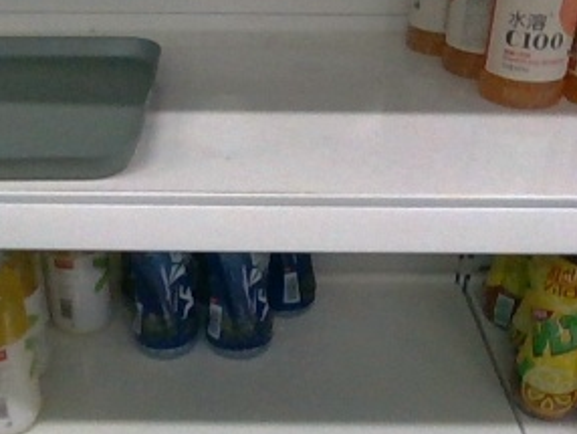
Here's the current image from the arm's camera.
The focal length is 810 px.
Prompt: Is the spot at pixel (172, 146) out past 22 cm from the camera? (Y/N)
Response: Y

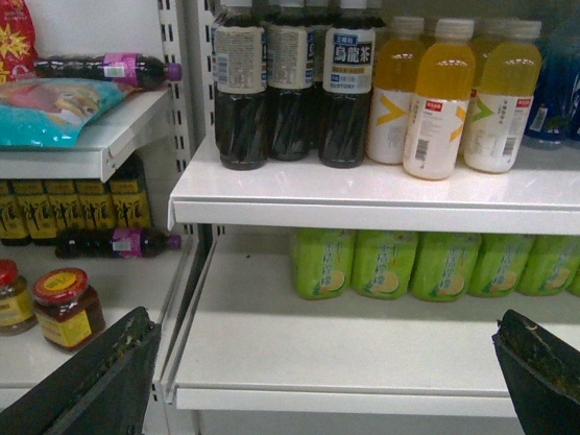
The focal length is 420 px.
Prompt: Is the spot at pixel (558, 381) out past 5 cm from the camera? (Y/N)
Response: Y

